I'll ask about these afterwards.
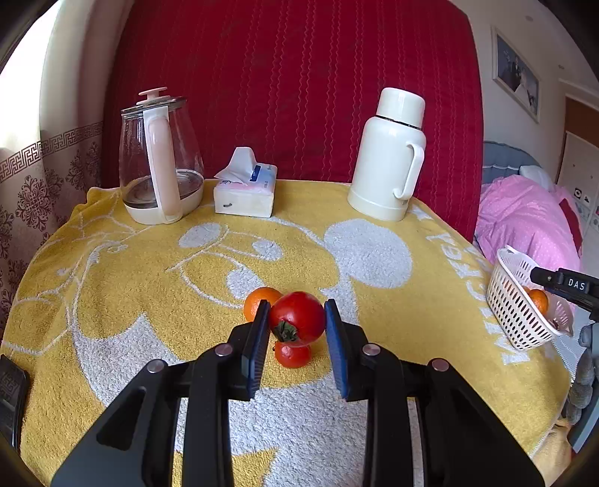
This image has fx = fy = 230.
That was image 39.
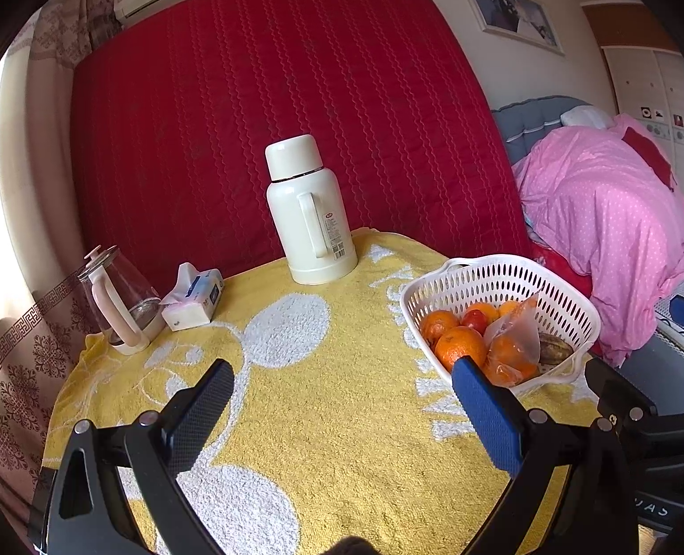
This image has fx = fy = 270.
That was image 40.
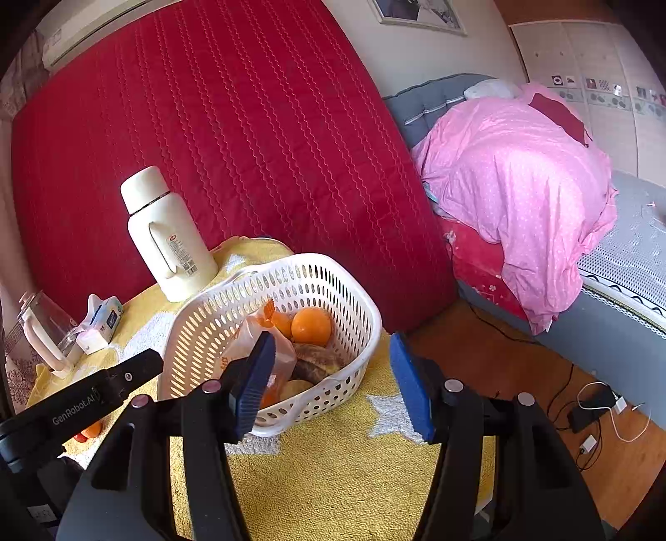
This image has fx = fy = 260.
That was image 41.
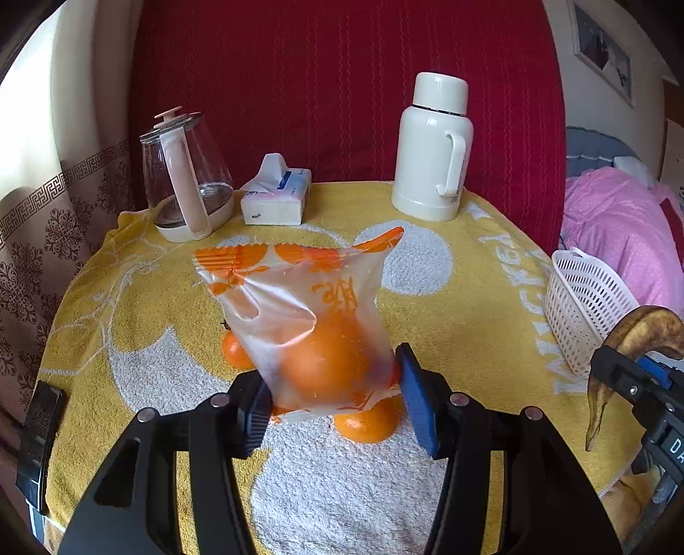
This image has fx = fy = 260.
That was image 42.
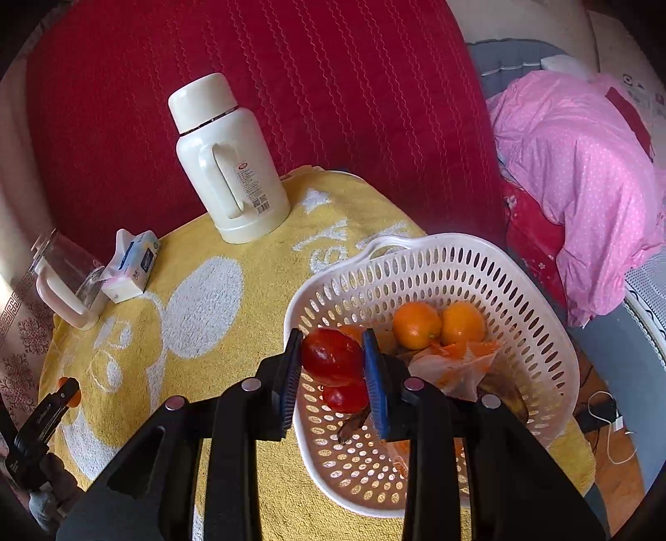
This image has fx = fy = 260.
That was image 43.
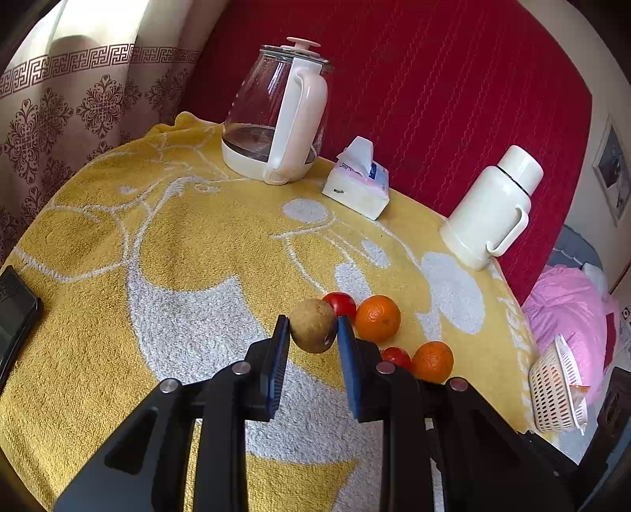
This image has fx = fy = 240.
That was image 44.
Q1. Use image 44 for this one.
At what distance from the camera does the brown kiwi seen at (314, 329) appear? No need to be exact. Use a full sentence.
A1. The estimated depth of the brown kiwi seen at (314, 329) from the camera is 11 cm.

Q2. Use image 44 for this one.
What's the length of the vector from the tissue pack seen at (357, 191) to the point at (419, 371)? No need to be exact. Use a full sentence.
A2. Taking depth into account, the tissue pack seen at (357, 191) and the point at (419, 371) are 25 cm apart.

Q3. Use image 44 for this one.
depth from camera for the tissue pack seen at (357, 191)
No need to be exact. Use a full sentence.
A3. The camera sees the tissue pack seen at (357, 191) at a depth of 33 cm.

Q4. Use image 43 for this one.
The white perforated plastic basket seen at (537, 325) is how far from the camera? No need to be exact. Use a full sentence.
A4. The depth of the white perforated plastic basket seen at (537, 325) is 13 cm.

